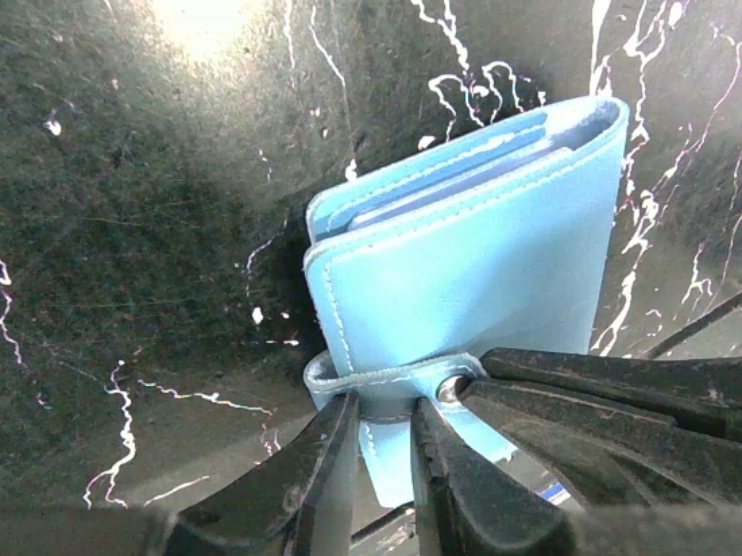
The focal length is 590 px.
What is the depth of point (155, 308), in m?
0.11
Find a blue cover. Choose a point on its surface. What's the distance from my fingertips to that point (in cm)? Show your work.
Where the fingertips would meet: pixel (378, 399), depth ≈ 14.9 cm
Blue cover: pixel (459, 275), depth ≈ 12.0 cm
Forward = object depth − fingertip depth = 12.0 − 14.9 = -2.9 cm
Right of the fingertips ≈ 1.7 cm
Down from the fingertips ≈ -2.9 cm
Distance = √(forward² + right² + down²) = √((-2.9)² + 1.7² + (-2.9)²) = 4.4 cm
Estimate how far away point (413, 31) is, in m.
0.10
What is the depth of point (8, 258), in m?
0.09
